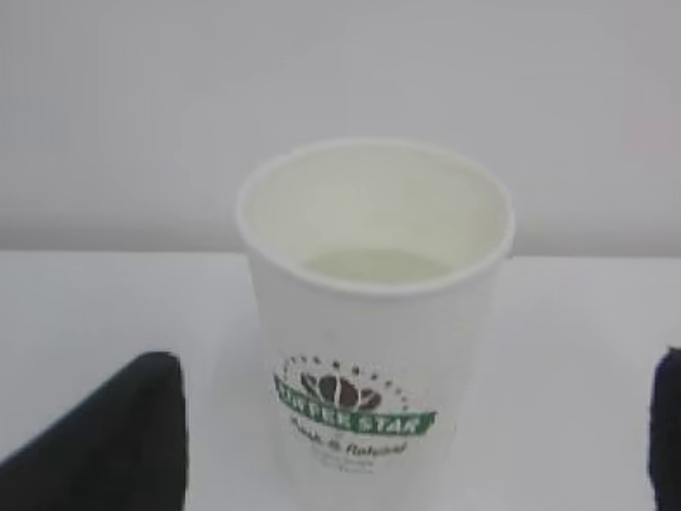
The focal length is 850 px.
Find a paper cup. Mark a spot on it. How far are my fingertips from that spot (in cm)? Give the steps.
Where the fingertips would meet: at (418, 414), depth ≈ 12.0 cm
Paper cup: at (376, 239), depth ≈ 30.7 cm
Forward = object depth − fingertip depth = 30.7 − 12.0 = 18.7 cm
Right of the fingertips ≈ -1.1 cm
Down from the fingertips ≈ -1.4 cm
Distance = √(forward² + right² + down²) = √(18.7² + (-1.1)² + (-1.4)²) = 18.8 cm
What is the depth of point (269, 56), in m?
0.40
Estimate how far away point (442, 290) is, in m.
0.23
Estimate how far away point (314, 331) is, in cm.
23.9
